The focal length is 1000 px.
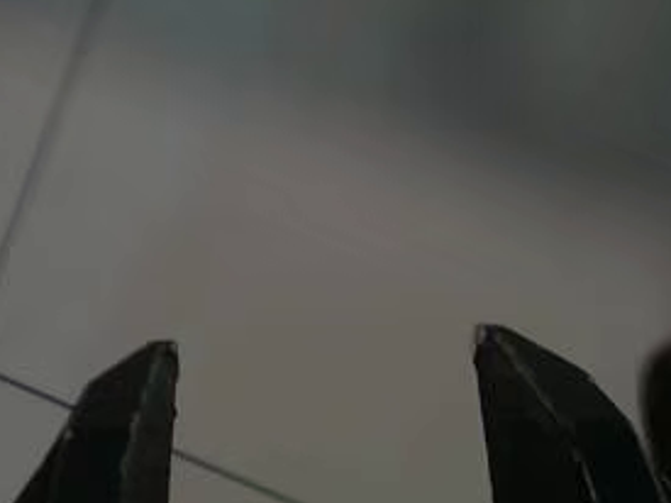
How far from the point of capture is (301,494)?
77.2cm

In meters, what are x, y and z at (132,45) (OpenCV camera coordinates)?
(-0.173, -0.175, 0.845)

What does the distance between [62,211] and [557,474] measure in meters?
0.80

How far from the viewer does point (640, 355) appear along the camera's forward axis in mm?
733

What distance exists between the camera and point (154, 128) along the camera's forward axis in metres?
0.84

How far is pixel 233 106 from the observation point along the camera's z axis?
841 mm

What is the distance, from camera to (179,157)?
83.8 cm

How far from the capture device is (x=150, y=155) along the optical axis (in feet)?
2.76

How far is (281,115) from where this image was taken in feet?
2.75

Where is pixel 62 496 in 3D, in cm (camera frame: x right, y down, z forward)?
(-2.3, 2.0, 8.1)

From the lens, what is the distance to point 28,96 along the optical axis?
0.85 meters

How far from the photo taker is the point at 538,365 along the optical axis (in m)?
0.10

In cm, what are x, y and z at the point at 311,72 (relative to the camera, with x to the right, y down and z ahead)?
(-2.2, -14.9, 84.2)
